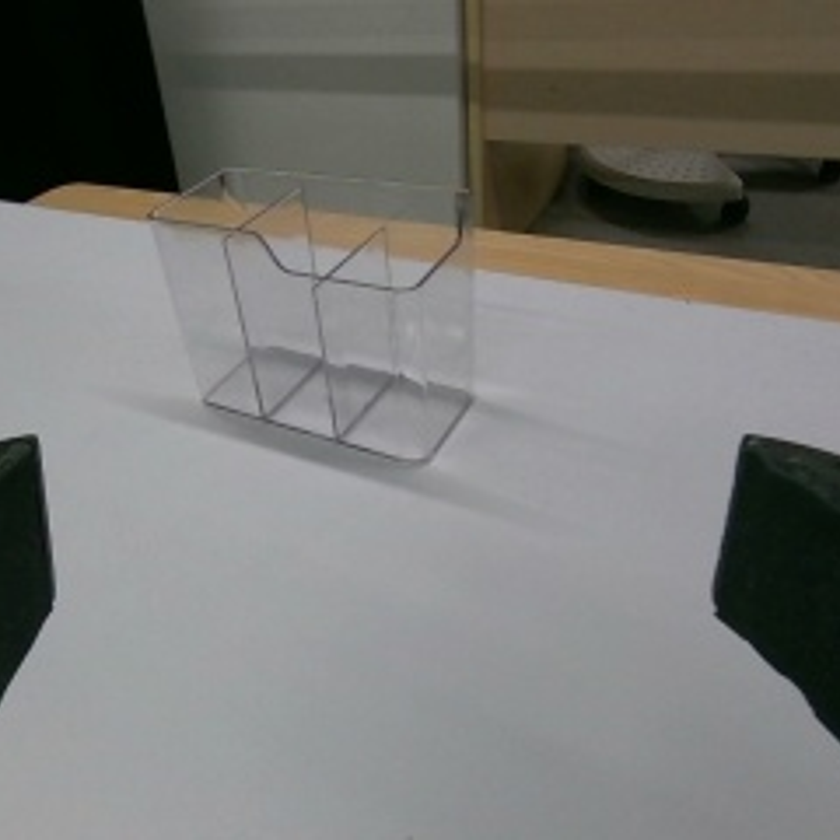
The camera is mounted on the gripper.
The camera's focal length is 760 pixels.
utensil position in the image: Not found.
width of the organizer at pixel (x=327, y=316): 13.3 cm.
